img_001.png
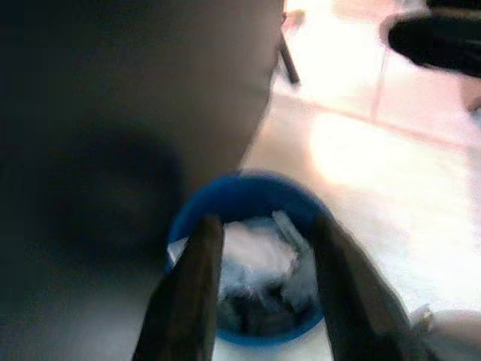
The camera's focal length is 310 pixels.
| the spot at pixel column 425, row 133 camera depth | 851 mm. |
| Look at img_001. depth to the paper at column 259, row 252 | 482 mm. |
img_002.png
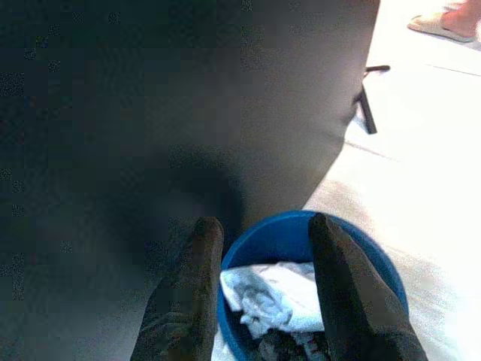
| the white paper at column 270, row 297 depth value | 454 mm. |
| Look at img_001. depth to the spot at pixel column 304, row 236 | 578 mm. |
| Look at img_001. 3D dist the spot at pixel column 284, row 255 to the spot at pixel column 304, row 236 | 91 mm. |
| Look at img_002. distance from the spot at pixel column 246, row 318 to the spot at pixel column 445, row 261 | 500 mm. |
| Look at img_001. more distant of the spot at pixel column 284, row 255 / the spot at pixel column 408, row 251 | The spot at pixel column 408, row 251. |
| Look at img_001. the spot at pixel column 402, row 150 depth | 830 mm. |
